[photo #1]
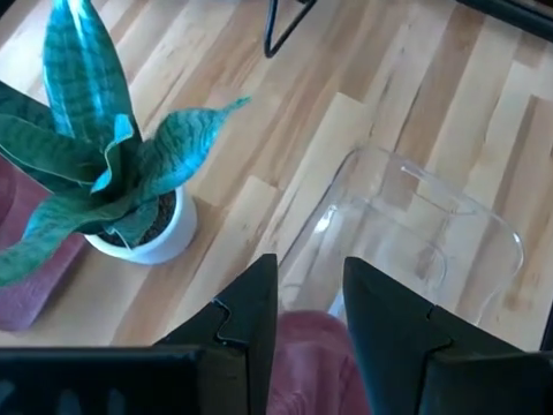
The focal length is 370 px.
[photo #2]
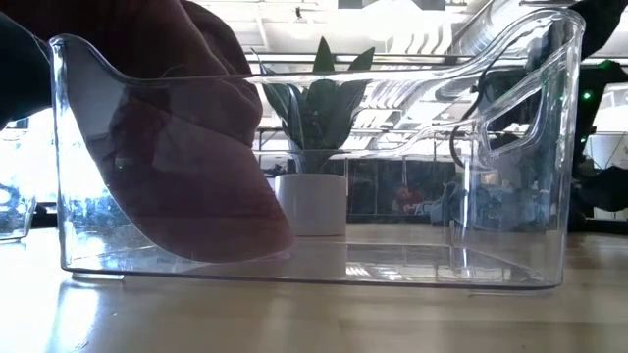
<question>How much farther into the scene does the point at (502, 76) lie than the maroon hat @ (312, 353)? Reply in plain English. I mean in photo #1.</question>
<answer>About 0.197 m.</answer>
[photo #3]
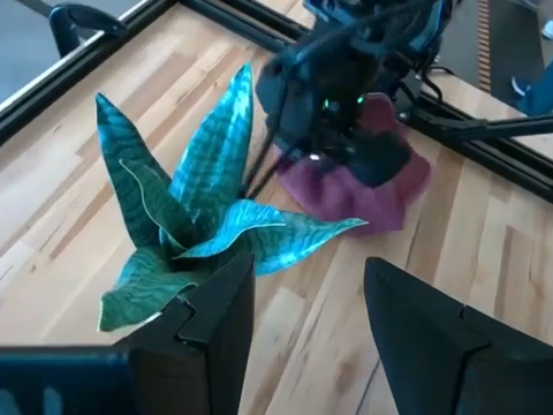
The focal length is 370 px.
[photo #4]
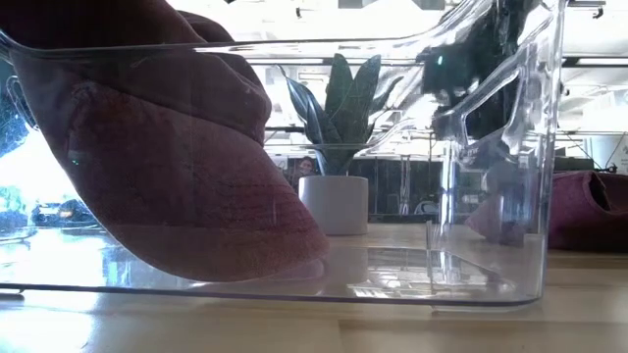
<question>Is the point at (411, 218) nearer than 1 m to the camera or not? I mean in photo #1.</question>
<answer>Yep.</answer>
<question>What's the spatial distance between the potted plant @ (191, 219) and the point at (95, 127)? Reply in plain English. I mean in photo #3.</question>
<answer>0.264 m</answer>
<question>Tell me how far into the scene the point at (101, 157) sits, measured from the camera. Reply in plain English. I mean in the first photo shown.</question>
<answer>0.275 m.</answer>
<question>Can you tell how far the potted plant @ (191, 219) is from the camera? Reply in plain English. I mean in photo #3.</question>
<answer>Depth: 0.299 m.</answer>
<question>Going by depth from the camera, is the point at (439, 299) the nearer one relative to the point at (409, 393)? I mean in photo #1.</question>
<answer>Nope.</answer>
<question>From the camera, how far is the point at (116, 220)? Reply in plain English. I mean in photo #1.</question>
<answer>Approximately 0.246 m.</answer>
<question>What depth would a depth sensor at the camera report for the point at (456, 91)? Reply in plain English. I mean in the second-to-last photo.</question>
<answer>The point at (456, 91) sits about 0.669 m away.</answer>
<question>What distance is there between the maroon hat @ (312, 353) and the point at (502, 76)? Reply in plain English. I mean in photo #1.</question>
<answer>Around 0.430 m.</answer>
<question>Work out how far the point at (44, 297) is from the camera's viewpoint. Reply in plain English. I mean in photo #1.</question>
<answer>Somewhere near 0.343 m.</answer>
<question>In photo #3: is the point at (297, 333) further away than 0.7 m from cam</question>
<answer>Nope.</answer>
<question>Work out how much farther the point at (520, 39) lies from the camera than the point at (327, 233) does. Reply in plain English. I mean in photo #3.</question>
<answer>Around 2.251 m, I think.</answer>
